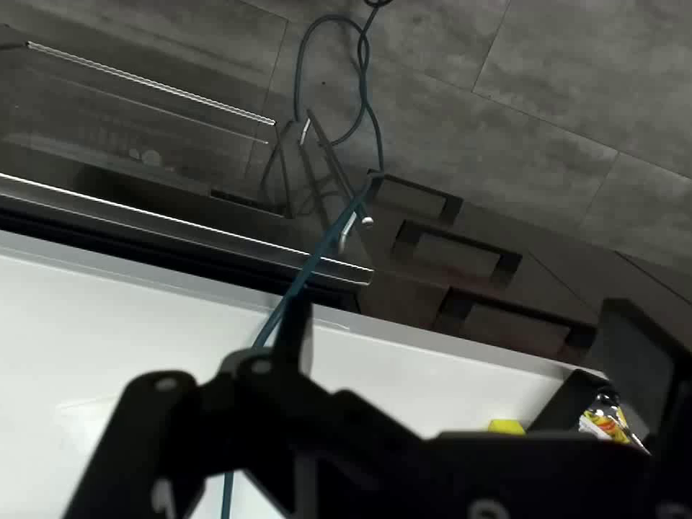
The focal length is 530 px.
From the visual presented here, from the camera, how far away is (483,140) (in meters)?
1.581

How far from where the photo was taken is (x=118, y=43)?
1.358m

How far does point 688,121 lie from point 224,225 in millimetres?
1683

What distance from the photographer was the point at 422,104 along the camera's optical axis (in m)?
1.517

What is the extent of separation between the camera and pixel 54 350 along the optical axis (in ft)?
1.447

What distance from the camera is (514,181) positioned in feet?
5.406

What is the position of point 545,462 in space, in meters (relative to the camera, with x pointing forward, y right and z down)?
(0.089, 0.034, 0.034)

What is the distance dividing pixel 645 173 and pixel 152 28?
153.1 centimetres

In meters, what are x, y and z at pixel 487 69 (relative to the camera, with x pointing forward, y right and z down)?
(1.501, 0.403, -0.541)

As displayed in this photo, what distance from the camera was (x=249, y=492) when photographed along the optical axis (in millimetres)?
529

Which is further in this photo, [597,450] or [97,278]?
[97,278]

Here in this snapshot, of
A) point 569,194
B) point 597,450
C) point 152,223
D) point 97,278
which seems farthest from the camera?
point 569,194

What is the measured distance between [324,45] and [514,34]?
1.742ft

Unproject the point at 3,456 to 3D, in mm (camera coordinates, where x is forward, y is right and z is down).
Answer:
(483, -310, 179)

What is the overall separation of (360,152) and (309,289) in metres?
1.090

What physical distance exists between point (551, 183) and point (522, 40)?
445 millimetres

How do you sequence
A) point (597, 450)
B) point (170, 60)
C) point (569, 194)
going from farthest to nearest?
point (569, 194)
point (170, 60)
point (597, 450)

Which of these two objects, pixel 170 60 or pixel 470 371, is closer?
pixel 470 371

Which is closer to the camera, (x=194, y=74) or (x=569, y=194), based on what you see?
(x=194, y=74)

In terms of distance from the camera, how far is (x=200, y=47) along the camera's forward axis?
1389mm

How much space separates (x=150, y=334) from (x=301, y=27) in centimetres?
117.2

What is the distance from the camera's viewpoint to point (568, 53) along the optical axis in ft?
4.965

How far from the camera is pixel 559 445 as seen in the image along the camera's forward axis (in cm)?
9.4
